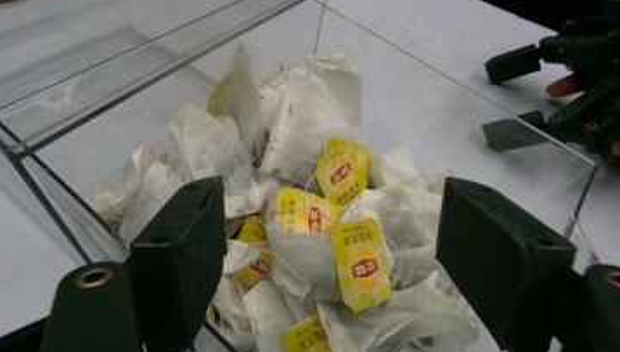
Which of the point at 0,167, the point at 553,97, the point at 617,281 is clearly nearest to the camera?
the point at 617,281

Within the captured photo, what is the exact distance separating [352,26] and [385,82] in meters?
0.031

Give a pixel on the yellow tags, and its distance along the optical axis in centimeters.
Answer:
(359, 264), 14.3 centimeters

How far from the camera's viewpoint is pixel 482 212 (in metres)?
0.083

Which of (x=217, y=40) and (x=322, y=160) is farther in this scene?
(x=322, y=160)

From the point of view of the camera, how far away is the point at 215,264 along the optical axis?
0.296ft

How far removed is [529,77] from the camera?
36.5cm

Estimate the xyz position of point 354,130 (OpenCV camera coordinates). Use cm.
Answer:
(2.3, -2.4, 20.0)

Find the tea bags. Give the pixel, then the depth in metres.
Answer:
(310, 111), 0.184 metres

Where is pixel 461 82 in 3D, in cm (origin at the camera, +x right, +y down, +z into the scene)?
(13.7, -8.5, 34.7)

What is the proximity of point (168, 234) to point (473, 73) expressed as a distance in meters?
0.355

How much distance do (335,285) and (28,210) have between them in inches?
7.18

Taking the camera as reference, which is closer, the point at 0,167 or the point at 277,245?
the point at 277,245

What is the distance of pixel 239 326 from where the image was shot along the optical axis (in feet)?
0.447

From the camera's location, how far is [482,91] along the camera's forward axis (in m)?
0.343

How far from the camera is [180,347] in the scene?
2.79 inches

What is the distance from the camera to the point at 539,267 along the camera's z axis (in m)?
0.069

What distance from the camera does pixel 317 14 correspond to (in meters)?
0.191

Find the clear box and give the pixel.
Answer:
[449, 104]

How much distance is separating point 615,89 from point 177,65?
0.878 feet
